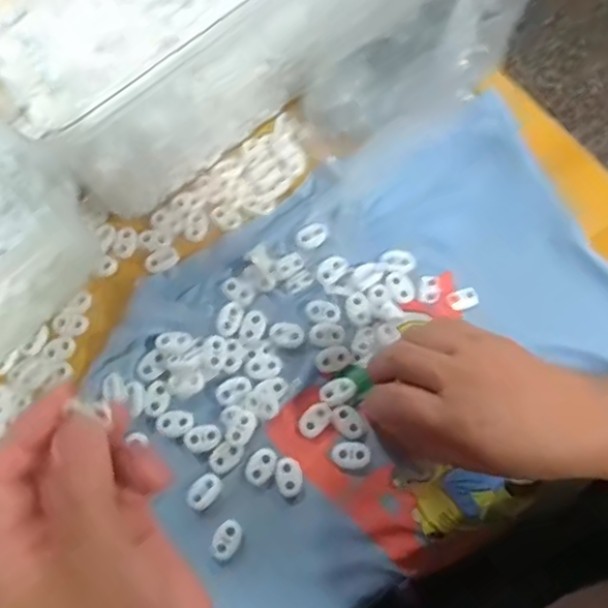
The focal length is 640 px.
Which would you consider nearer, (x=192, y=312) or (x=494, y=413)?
(x=494, y=413)

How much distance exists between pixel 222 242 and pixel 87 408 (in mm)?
206

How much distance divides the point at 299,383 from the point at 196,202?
0.472 ft

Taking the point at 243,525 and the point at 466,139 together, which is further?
the point at 466,139

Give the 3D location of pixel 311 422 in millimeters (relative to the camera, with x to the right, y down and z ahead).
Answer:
(5, 73, 393)

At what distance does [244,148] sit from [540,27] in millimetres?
834

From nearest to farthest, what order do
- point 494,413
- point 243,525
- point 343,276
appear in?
point 494,413, point 243,525, point 343,276

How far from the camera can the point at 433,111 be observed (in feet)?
1.427

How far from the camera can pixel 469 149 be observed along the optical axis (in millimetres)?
438

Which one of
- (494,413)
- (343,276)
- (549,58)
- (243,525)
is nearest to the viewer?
(494,413)

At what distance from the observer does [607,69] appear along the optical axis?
1079 mm

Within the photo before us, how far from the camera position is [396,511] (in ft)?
1.244

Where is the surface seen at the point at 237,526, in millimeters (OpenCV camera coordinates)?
(-40, 132, 379)

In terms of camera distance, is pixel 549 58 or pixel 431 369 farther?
pixel 549 58

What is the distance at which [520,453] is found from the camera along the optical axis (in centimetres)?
33.5

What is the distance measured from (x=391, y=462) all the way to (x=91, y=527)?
212mm

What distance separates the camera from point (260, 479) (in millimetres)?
383

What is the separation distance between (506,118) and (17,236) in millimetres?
324

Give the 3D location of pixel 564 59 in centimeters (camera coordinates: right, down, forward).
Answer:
(43.9, -41.3, 107.8)

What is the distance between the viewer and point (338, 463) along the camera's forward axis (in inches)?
15.24

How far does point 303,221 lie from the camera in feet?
1.436

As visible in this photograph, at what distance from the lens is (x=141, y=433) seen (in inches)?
15.35

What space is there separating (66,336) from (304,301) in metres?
0.155
